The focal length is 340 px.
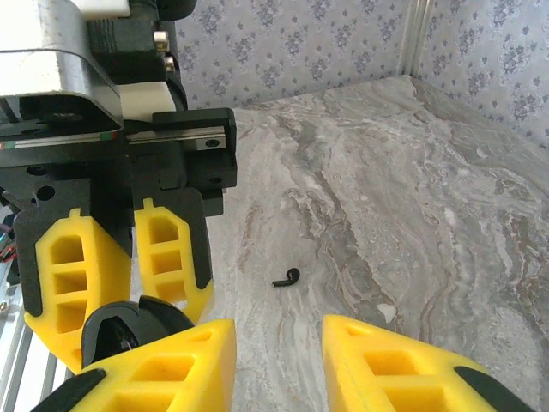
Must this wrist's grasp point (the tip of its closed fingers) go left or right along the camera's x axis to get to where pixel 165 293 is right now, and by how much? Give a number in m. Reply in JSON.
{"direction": "left", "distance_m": 0.042}

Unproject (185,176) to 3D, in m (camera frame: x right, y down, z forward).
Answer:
(-0.036, -0.012, 0.134)

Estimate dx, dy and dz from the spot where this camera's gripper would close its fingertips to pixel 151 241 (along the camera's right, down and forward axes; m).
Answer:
(-0.048, -0.022, 0.033)

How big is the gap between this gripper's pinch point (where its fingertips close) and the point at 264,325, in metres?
0.261

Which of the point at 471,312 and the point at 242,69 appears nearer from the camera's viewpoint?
the point at 471,312

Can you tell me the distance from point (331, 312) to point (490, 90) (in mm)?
557

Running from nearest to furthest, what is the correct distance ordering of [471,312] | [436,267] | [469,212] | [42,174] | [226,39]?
[42,174]
[471,312]
[436,267]
[469,212]
[226,39]

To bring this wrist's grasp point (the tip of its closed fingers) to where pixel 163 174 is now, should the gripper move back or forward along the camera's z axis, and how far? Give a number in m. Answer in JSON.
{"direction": "forward", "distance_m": 0.037}

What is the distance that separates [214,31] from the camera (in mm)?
645

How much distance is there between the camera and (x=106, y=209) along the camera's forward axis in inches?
5.36

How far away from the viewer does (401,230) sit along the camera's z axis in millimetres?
428

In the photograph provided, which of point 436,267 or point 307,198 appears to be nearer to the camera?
point 436,267

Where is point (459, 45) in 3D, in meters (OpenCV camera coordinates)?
(0.368, -0.323, 0.667)

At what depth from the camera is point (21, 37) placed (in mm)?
81

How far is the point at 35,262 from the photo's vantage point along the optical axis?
0.377 feet

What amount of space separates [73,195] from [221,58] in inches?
24.96

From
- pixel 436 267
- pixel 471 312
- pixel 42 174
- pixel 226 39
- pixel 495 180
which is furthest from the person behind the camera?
pixel 226 39

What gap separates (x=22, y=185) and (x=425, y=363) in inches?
5.67

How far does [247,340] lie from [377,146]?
39.3 centimetres

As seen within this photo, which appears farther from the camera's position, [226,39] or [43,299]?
[226,39]

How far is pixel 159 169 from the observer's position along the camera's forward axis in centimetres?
13.1

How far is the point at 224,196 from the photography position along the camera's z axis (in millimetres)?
490

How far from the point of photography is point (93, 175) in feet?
0.432

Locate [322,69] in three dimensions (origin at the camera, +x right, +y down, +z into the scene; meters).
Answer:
(0.105, -0.312, 0.764)

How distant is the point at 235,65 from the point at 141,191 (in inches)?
25.24

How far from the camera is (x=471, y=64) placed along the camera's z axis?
2.145 ft

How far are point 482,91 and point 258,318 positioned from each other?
617 millimetres
